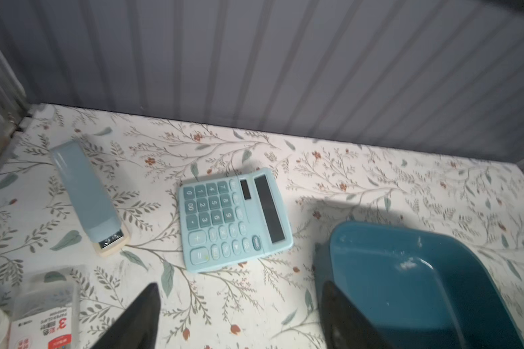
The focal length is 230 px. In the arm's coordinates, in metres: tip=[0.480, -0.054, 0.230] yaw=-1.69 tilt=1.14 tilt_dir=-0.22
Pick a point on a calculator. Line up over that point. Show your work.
Calculator: at (235, 223)
Going straight down, the gripper lands at: (197, 329)
Offset right in the picture ~ 0.038 m
Offset up in the picture ~ 0.115 m
Picture right, in the arm's axes = (cos(yaw), sin(yaw)) = (cos(-1.69), sin(-1.69)) = (-0.119, -0.993)
Picture up, in the arm's axes = (-sin(yaw), cos(yaw)) = (0.993, -0.119)
Move = offset right * picture right + offset up * picture up = 0.038 * (-0.119, -0.993) + 0.115 * (0.993, -0.119) = (0.110, -0.051) m
Goal = tip + move = (0.480, -0.054) + (0.110, -0.051) = (0.590, -0.105) m
Distance to move = sqrt(0.110**2 + (-0.051)**2) = 0.121 m
Already lined up (within 0.02 m)? 0.121 >= 0.02, so no
